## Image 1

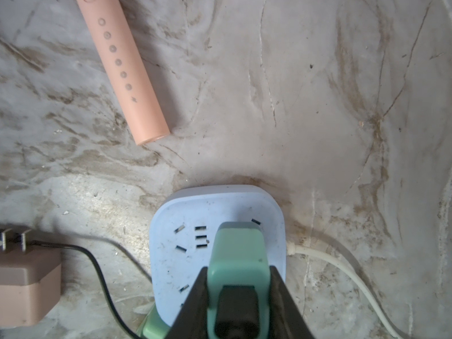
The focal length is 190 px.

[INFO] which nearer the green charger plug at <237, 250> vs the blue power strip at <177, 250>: green charger plug
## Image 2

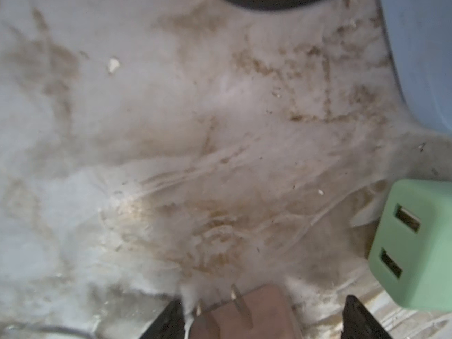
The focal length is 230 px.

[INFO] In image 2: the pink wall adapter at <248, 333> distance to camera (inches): 3
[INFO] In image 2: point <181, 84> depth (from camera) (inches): 3
